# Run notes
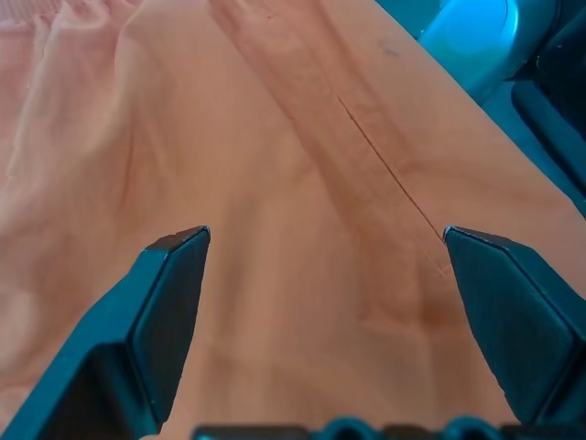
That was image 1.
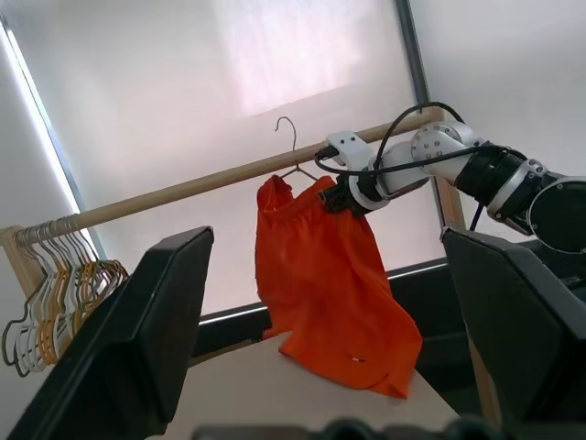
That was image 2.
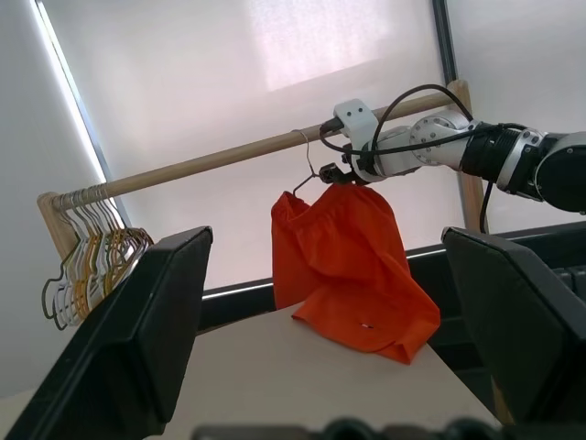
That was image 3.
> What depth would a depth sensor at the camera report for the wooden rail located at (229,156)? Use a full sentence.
Relative to the camera, the wooden rail located at (229,156) sits at a depth of 0.666 meters.
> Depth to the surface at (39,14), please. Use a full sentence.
The distance between the lens and the surface at (39,14) is 1.117 meters.
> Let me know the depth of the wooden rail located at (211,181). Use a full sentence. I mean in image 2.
The z-distance from the camera to the wooden rail located at (211,181) is 0.634 meters.
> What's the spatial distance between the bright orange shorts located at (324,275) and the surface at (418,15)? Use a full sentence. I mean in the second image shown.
The bright orange shorts located at (324,275) and the surface at (418,15) are 0.904 meters apart.
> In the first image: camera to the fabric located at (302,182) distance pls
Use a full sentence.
The range from the camera to the fabric located at (302,182) is 0.138 meters.
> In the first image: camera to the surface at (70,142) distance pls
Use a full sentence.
Relative to the camera, the surface at (70,142) sits at a depth of 0.165 meters.
